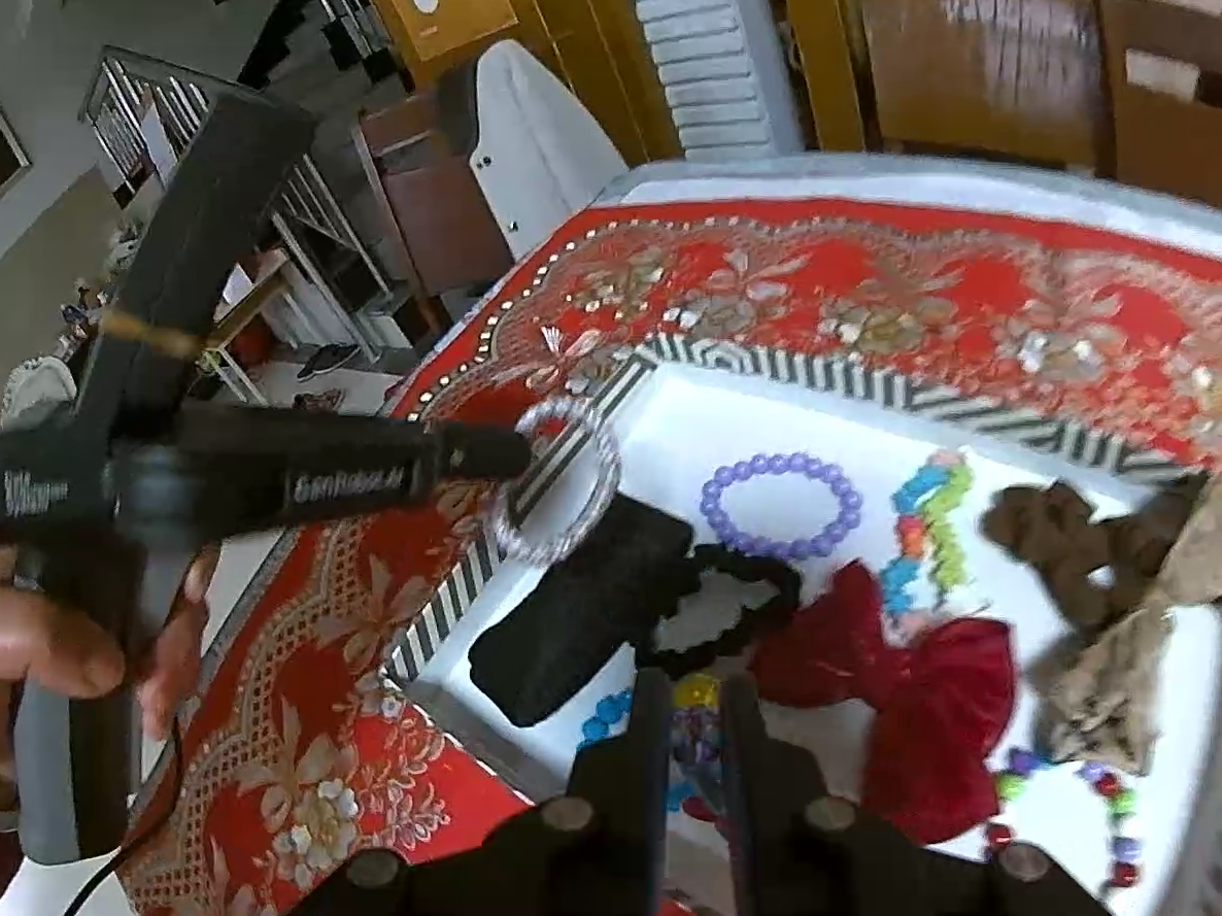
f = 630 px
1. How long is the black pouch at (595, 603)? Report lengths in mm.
110 mm
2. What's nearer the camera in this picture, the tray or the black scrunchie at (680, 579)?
the black scrunchie
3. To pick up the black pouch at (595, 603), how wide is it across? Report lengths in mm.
44 mm
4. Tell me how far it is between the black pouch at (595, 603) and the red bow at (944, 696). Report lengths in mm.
139 mm
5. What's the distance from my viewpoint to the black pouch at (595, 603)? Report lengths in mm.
253 mm
